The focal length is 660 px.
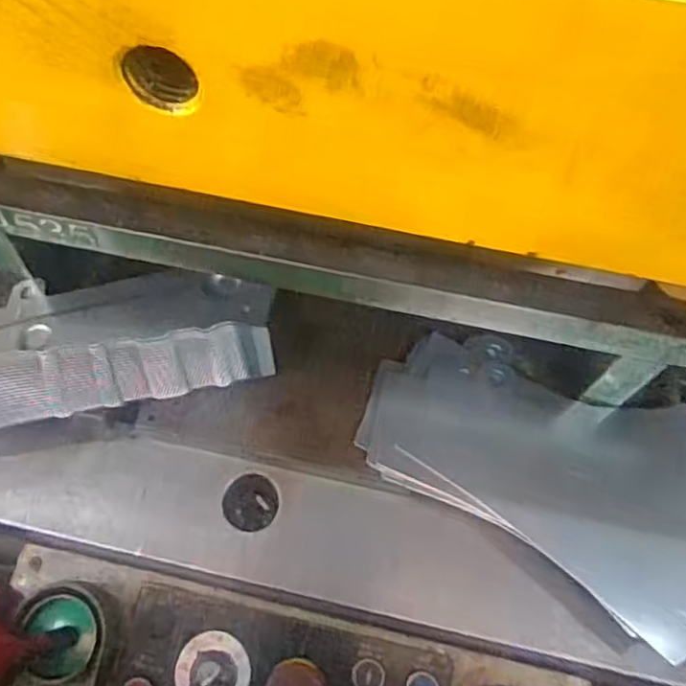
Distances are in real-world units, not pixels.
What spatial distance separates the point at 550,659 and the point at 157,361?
425mm

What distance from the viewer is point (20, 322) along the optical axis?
633mm

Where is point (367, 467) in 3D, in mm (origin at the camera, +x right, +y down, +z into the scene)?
(22, 112, 626)

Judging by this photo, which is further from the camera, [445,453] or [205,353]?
[445,453]

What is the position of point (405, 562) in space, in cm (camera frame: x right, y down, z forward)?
(5.6, 19.7, 62.8)

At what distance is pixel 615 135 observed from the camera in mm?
165

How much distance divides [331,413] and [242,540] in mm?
141

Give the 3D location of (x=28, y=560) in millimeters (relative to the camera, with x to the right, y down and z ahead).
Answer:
(-310, 212, 661)

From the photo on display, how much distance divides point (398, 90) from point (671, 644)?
56.4 cm

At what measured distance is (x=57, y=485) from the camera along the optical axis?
2.091ft

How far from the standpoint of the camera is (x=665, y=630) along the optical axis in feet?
1.894

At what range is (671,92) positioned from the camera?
15.1 cm

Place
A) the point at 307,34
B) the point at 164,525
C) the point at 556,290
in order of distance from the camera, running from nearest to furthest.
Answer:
1. the point at 307,34
2. the point at 556,290
3. the point at 164,525

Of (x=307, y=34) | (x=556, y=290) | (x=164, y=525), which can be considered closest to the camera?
(x=307, y=34)

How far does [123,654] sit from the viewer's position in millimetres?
638

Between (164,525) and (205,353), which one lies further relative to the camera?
(164,525)

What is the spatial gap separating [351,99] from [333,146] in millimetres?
20

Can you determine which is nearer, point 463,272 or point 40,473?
point 463,272

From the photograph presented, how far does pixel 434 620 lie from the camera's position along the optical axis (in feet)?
2.035

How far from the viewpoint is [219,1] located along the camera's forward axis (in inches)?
5.95

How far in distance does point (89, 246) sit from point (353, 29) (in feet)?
1.515

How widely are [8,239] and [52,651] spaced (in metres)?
0.379

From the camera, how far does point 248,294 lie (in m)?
0.627
